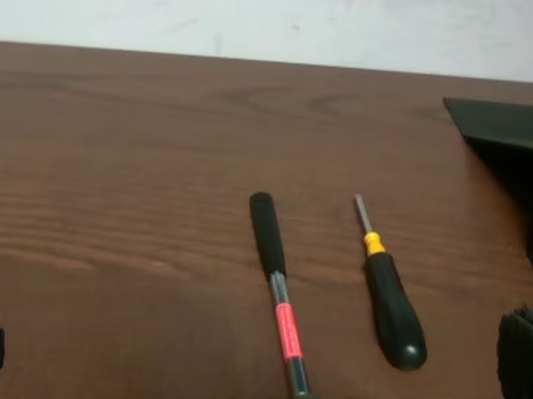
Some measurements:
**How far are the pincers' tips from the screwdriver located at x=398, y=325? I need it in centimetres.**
21

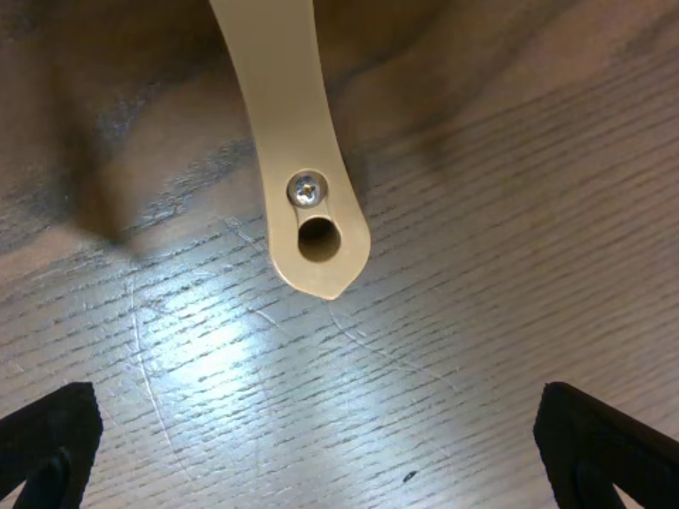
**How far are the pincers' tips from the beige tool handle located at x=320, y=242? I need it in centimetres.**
4

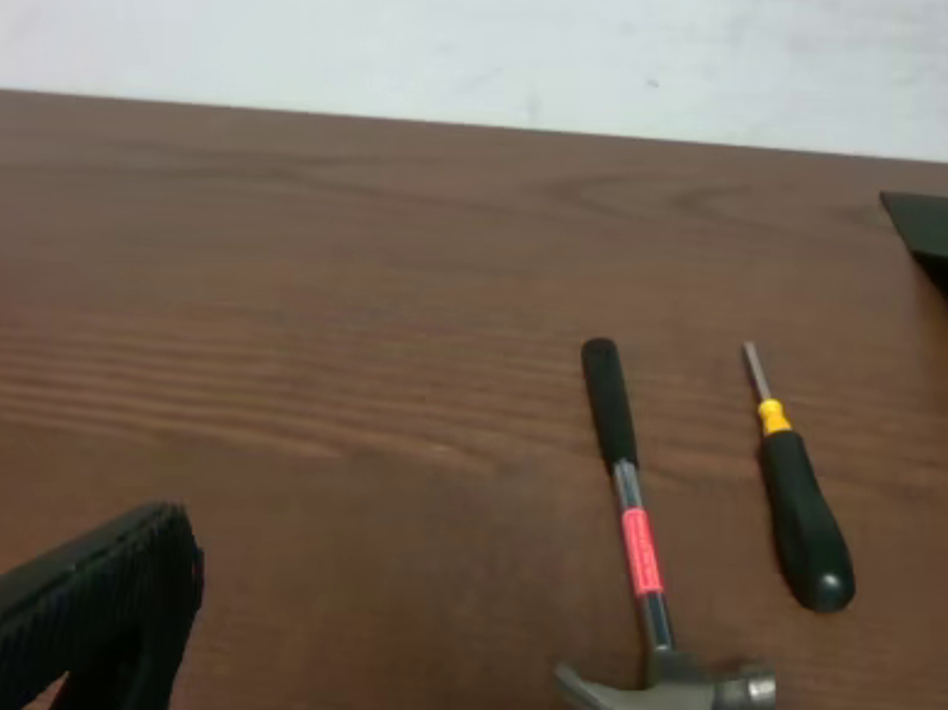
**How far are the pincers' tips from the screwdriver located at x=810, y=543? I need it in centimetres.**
21

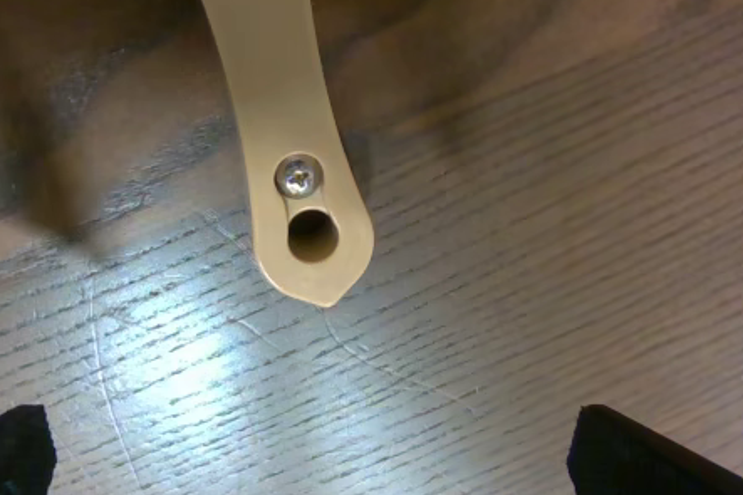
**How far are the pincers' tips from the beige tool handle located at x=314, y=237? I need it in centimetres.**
4

